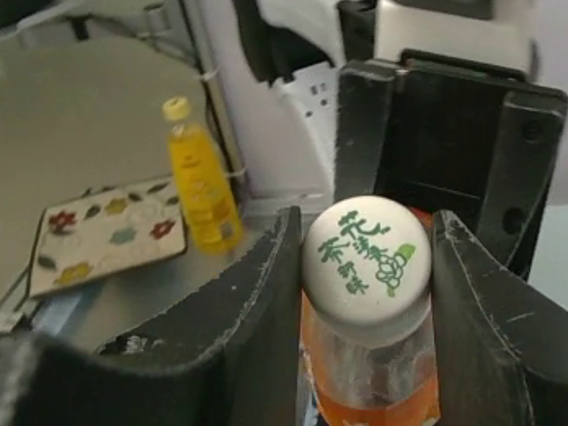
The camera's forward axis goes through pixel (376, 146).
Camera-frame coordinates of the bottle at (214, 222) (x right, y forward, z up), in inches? (-8.6, 33.8, -4.1)
